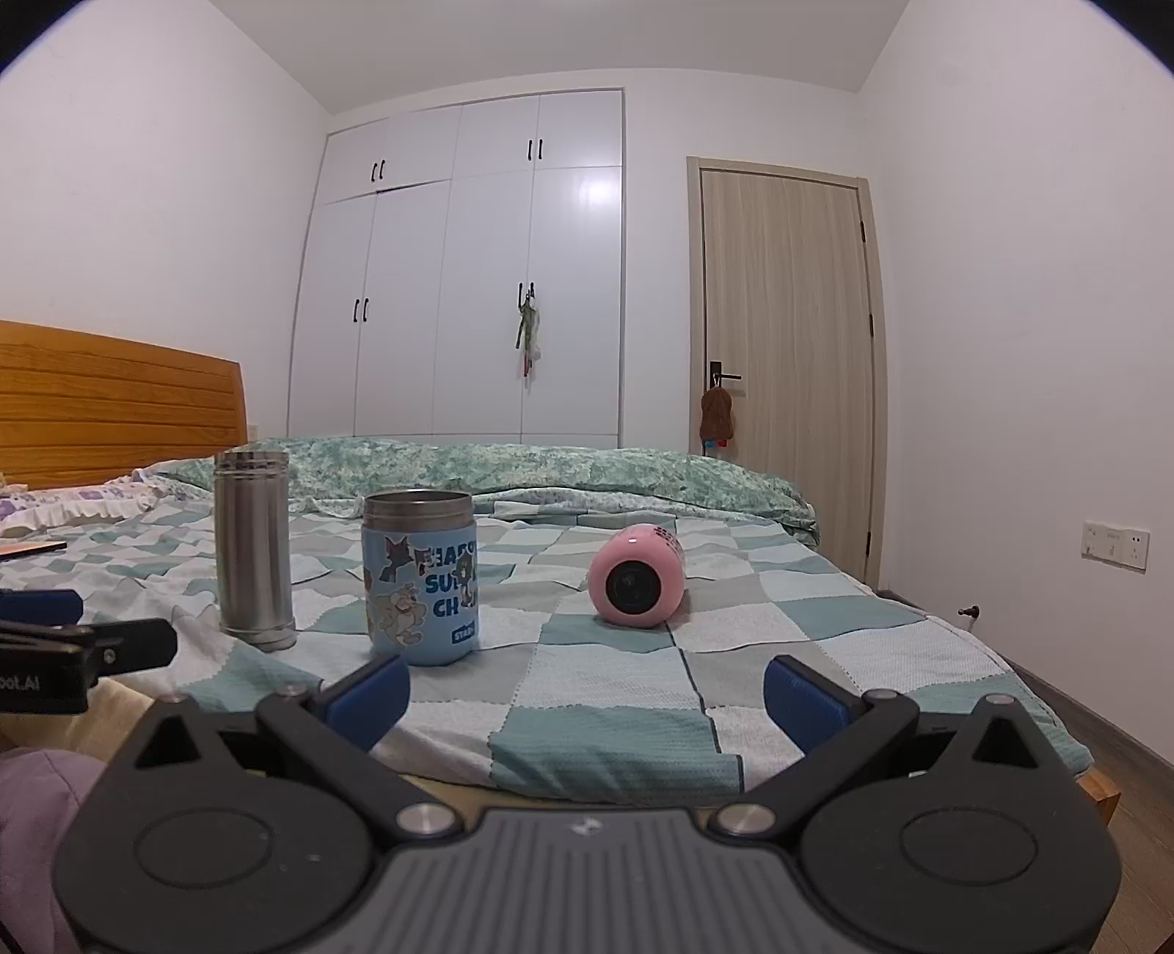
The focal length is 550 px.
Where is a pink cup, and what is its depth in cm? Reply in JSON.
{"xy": [637, 571], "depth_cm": 44.8}
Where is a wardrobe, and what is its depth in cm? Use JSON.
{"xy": [450, 213], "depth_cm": 232.1}
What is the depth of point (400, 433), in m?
2.469
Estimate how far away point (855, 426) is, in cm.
225.4
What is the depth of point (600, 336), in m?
2.329
